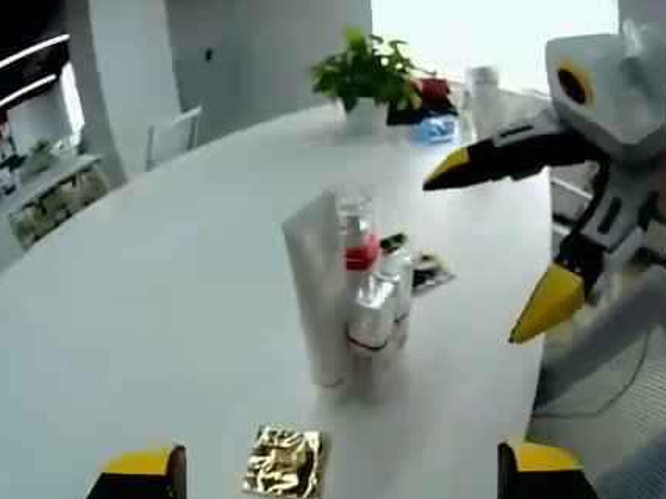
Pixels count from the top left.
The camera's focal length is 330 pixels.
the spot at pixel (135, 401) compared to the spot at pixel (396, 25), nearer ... the spot at pixel (135, 401)
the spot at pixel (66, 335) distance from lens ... 36.5 cm
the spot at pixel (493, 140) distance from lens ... 21.6 cm
